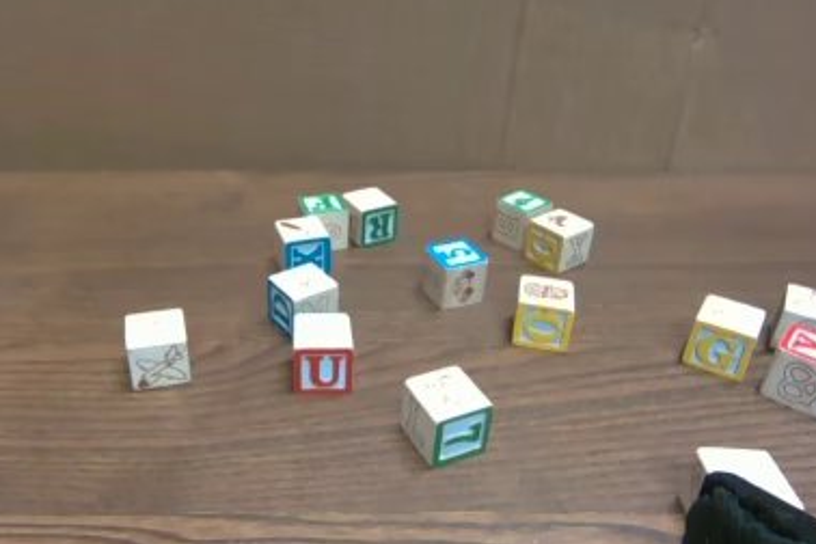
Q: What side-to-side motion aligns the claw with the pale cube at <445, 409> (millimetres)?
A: Right 60 millimetres.
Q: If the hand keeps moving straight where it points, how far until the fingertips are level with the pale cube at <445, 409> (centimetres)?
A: 18.1 centimetres.
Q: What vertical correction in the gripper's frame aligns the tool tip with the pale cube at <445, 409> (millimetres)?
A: Down 123 millimetres.
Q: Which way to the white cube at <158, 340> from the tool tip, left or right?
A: Left.
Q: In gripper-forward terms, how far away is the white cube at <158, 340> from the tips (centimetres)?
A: 23.2 centimetres.
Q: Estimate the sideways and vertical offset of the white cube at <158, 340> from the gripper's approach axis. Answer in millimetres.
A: Left 77 millimetres; down 120 millimetres.
